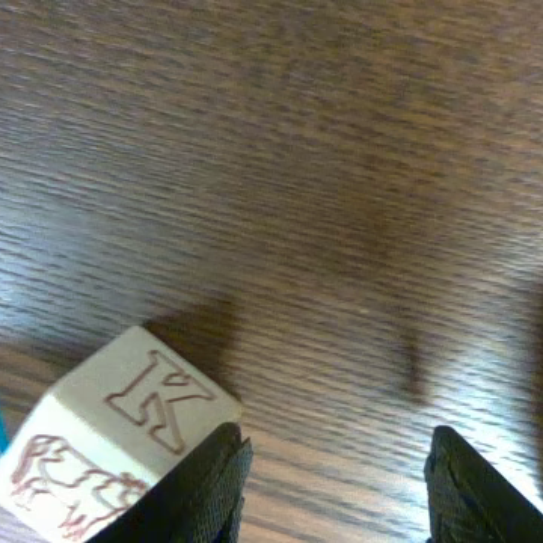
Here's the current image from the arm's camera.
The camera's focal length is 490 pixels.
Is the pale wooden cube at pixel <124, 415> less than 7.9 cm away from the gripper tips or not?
Yes
